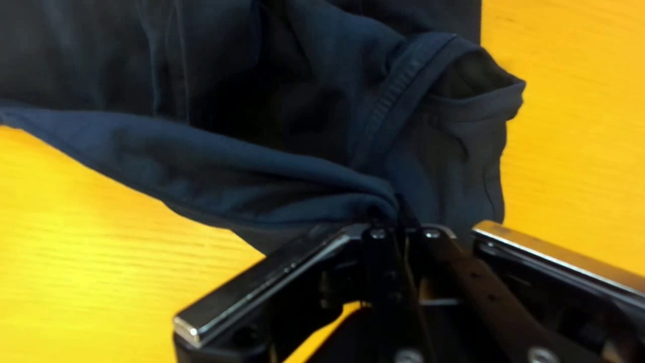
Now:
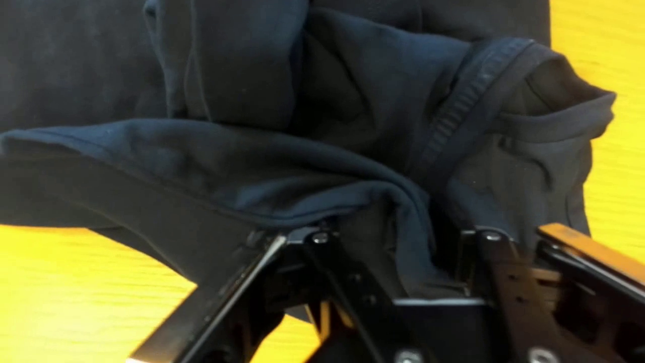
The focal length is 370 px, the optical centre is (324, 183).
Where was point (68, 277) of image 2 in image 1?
[41, 173]
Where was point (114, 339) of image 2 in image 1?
[81, 231]
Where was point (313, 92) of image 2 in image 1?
[249, 23]
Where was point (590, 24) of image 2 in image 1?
out of view
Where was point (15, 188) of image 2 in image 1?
out of view
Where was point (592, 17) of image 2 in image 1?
out of view
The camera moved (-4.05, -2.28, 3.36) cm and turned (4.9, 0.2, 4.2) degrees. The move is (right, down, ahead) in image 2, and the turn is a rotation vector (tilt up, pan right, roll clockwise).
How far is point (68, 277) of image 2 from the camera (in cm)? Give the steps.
Match in image 1: (41, 173)
Lens distortion: small
With the camera's turn undone = (41, 173) rotated by (-4.9, -0.2, -4.2) degrees = (39, 226)
Parallax in y = 226 - 277 = -51 px
Pixels from centre = 226 - 183 = 43 px
Depth = (focal length * move down - pixels from centre * move ahead) / parallax = (370 * (-2.28) - 43 * 3.36) / (-51) = (-843.6 - 144.48) / (-51) = -988.08 / (-51) = 19.4 cm
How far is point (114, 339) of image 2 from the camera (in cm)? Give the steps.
Match in image 1: (81, 231)
Lens distortion: small
With the camera's turn undone = (81, 231) rotated by (-4.9, -0.2, -4.2) degrees = (80, 282)
Parallax in y = 282 - 339 = -57 px
Pixels from centre = 282 - 183 = 99 px
Depth = (focal length * move down - pixels from centre * move ahead) / parallax = (370 * (-2.28) - 99 * 3.36) / (-57) = (-843.6 - 332.64) / (-57) = -1176.24 / (-57) = 20.6 cm
